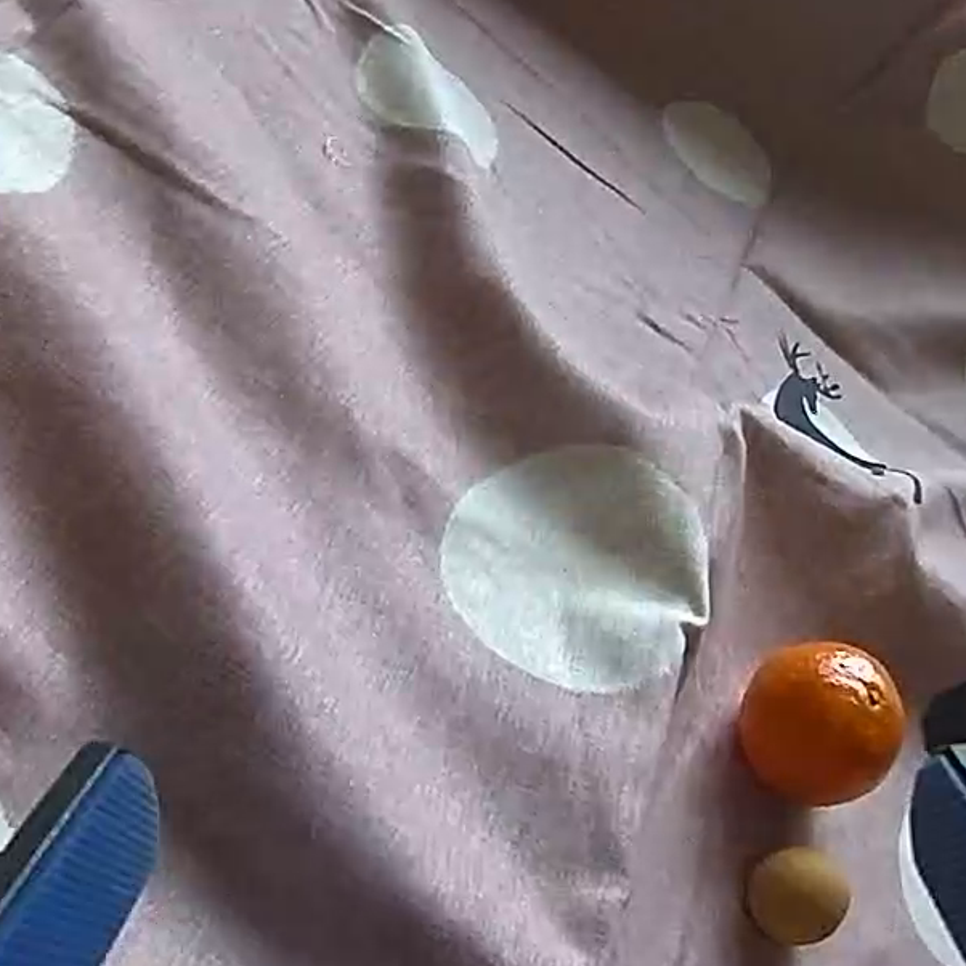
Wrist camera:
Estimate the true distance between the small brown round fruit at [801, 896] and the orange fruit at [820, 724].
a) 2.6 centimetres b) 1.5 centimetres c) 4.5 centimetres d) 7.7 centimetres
c)
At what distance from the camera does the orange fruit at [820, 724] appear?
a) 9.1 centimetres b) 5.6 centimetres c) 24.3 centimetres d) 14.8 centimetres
c)
